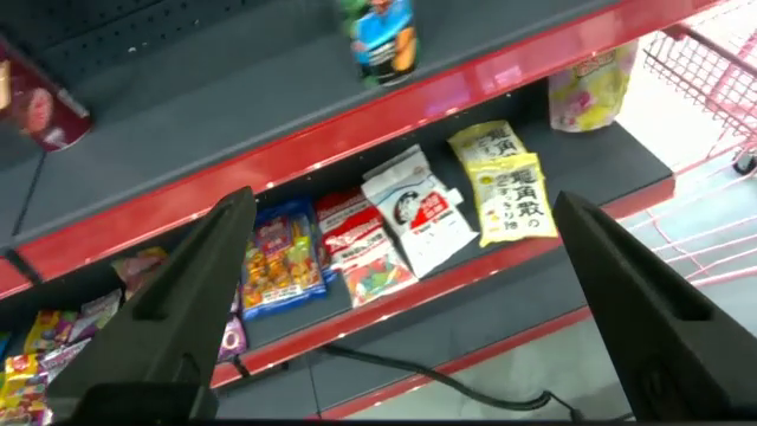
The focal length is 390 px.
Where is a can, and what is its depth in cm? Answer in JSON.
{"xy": [380, 23], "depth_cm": 32.8}
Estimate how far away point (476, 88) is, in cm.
38.3
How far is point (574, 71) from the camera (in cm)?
73.1
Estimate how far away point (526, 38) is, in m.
0.371
